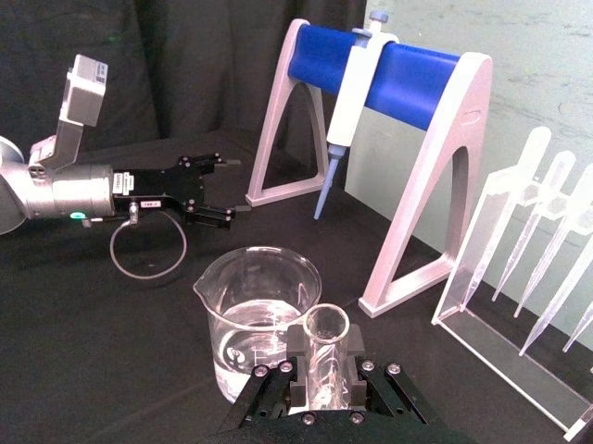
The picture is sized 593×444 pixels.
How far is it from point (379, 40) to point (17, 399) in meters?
0.476

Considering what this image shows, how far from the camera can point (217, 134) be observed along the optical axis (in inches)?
33.72

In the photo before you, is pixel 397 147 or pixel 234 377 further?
pixel 397 147

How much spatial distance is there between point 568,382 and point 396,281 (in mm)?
198

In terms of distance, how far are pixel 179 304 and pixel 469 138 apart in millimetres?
354

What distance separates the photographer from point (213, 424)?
0.310 metres

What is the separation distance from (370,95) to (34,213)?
37.0 cm

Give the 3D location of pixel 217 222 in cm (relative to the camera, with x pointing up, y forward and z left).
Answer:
(0.1, 42.1, 9.0)

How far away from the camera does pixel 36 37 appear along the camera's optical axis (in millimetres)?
619

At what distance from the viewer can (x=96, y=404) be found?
0.317 m

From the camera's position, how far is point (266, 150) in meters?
0.567

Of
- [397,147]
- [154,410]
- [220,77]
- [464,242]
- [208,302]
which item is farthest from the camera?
[397,147]

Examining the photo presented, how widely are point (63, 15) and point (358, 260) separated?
0.644m

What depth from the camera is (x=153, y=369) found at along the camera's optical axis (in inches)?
13.72

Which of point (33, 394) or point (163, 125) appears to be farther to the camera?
point (163, 125)

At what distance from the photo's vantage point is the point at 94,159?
717 millimetres

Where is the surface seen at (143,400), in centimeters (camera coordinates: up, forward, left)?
(-15.9, 32.4, 13.7)

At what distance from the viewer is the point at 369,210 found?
61.5 centimetres

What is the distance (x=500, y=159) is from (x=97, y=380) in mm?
735

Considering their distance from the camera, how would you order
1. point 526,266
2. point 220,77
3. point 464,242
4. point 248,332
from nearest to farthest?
point 248,332
point 464,242
point 526,266
point 220,77

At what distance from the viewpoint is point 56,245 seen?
0.489m

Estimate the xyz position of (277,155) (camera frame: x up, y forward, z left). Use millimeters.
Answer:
(143, 775, 39)

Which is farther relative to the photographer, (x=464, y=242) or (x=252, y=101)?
(x=252, y=101)
